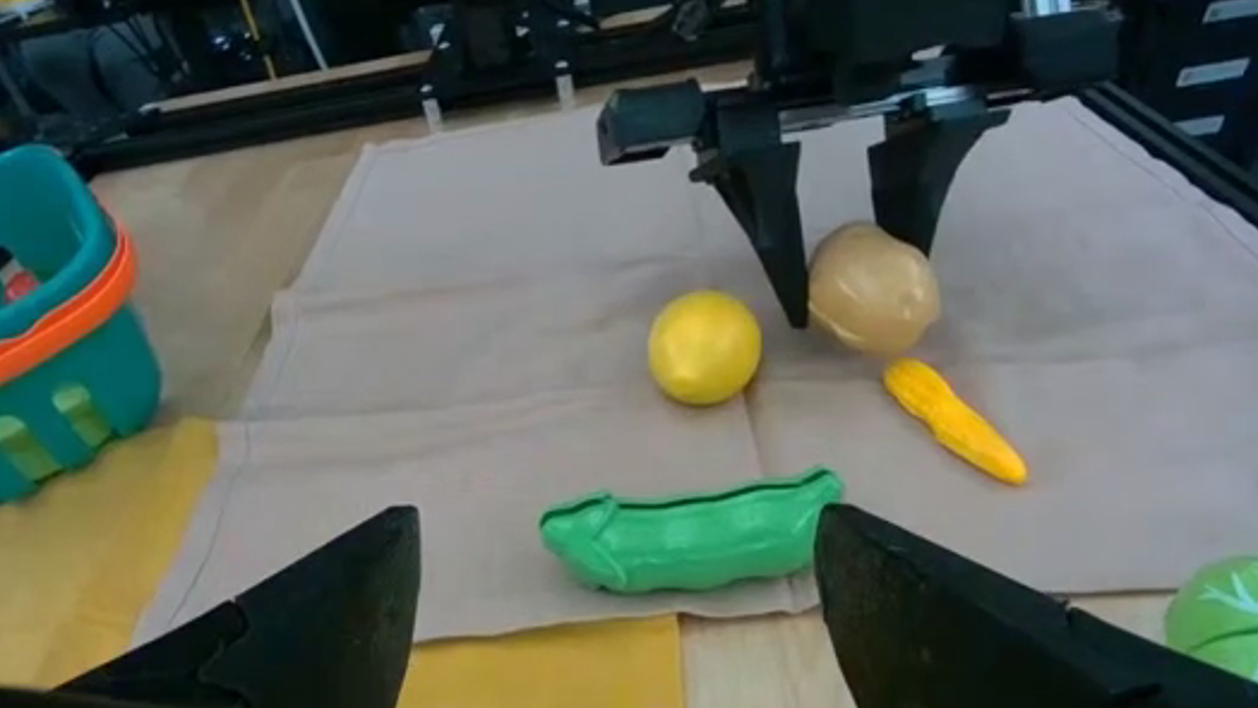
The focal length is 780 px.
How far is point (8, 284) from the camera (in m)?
0.464
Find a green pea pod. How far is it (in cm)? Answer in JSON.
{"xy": [695, 526], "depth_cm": 23.8}
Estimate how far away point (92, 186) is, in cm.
64.9
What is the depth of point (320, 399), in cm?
36.5
